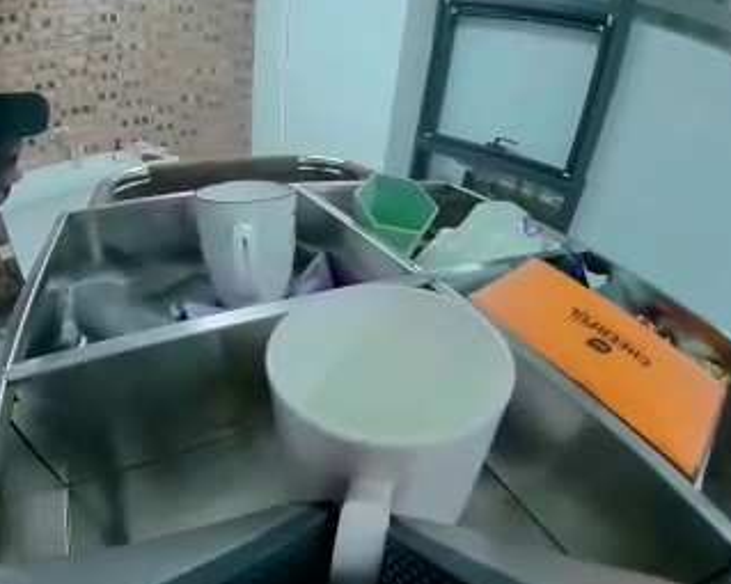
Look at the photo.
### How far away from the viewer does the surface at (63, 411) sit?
4.8 inches

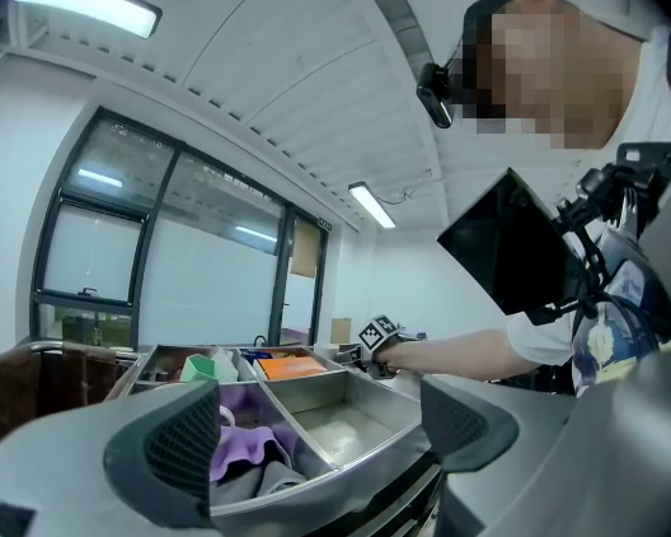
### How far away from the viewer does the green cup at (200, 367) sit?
10.7 inches

